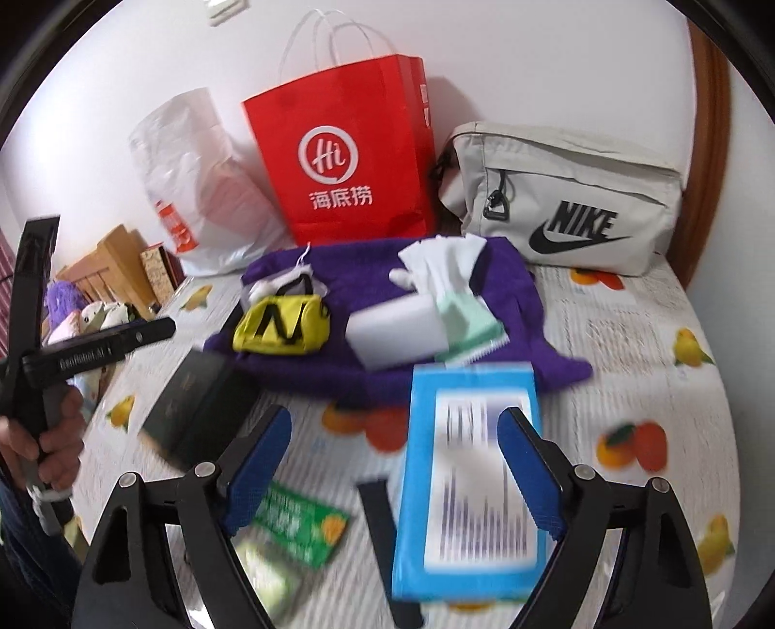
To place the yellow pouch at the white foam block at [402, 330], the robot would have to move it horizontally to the right in the image.
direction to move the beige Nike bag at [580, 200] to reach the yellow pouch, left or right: left
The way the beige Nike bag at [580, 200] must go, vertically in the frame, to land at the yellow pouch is down.
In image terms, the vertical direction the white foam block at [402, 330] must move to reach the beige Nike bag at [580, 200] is up.
